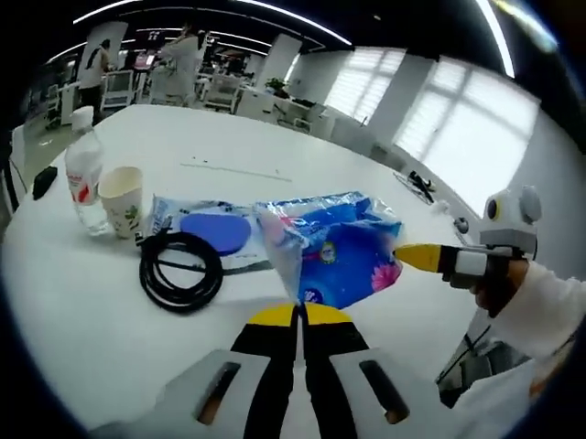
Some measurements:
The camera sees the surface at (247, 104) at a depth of 8.5 ft.
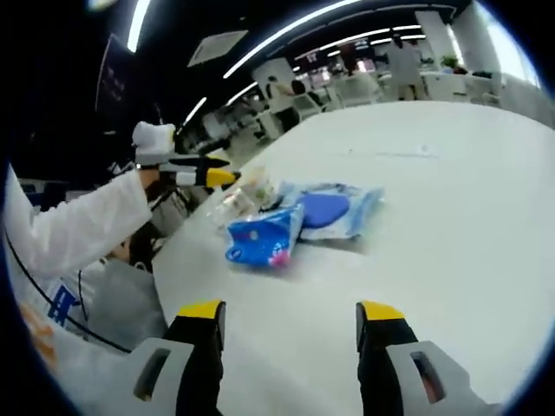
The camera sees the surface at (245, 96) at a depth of 12.8 ft.
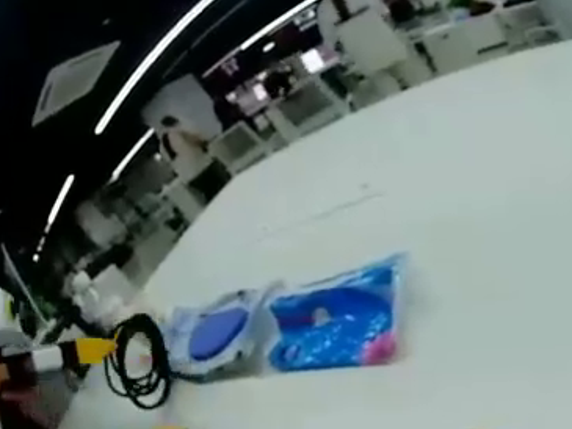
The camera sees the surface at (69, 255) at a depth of 14.7 ft.
